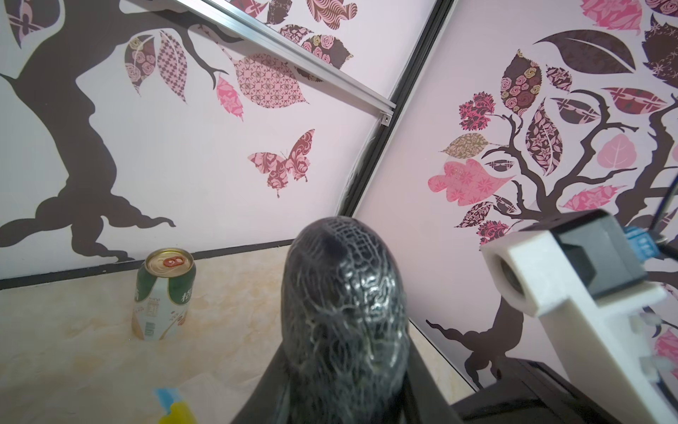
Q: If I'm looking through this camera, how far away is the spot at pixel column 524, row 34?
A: 0.513 meters.
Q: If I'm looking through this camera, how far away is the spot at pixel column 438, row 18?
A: 0.615 meters.
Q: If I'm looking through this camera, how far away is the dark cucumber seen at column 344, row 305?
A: 0.061 meters.
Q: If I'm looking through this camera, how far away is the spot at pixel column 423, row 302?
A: 0.648 meters.
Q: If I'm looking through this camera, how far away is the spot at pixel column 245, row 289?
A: 0.474 meters.
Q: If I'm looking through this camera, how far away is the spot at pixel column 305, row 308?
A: 0.064 meters.
